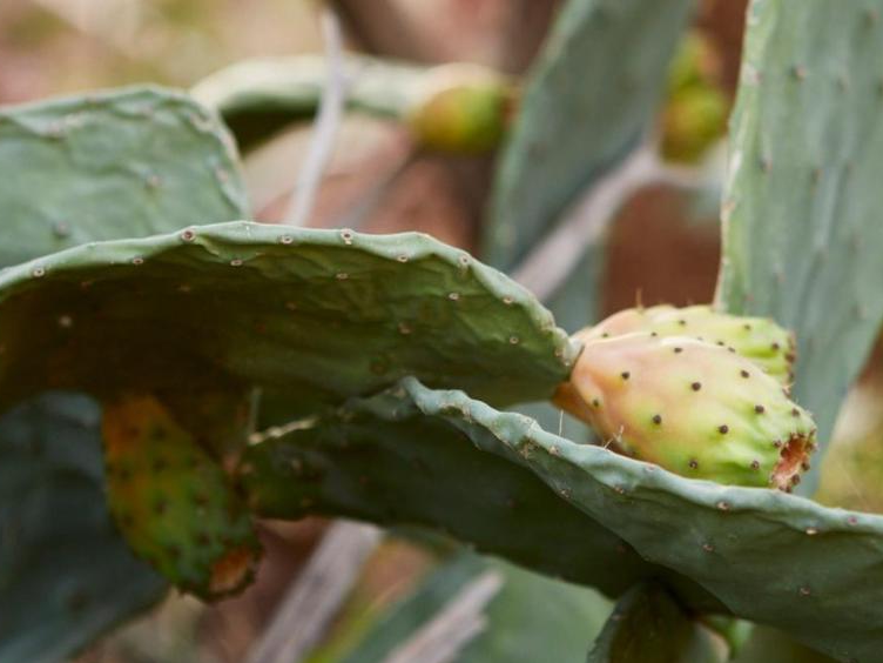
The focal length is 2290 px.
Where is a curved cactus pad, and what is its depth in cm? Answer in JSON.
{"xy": [671, 536], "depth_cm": 60.3}
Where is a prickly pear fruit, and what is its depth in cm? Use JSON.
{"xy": [691, 408], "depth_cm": 62.6}
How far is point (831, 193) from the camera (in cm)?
75.3
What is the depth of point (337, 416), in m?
0.679
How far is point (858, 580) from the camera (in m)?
0.591
